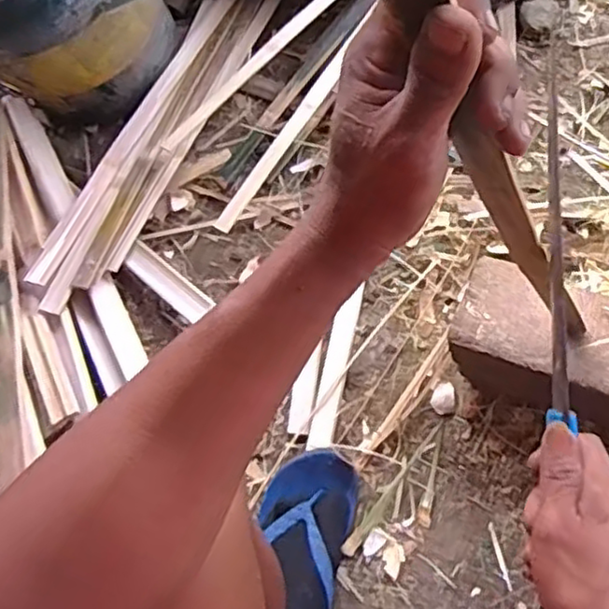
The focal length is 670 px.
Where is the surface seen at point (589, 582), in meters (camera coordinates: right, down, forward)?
(0.158, 0.148, 0.368)

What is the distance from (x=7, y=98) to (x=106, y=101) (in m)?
0.137

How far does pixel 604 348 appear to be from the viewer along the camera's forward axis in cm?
63.7

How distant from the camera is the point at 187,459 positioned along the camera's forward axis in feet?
0.981

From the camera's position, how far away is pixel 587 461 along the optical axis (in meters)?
0.409

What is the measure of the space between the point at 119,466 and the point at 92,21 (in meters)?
0.800

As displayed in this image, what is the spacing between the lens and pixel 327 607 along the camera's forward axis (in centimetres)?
72.9

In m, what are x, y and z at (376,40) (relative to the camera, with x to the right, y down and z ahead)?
(0.030, -0.106, 0.251)

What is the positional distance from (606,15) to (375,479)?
2.656ft

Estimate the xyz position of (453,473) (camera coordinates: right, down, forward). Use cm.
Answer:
(17.8, 18.7, 78.4)

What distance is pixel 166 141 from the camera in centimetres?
98.5

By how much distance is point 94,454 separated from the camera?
307mm

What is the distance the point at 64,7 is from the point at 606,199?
2.462 ft

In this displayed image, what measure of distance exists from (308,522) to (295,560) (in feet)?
0.130

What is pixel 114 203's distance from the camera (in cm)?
95.4

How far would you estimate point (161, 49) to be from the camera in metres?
1.082

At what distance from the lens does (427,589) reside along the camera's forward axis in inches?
29.50
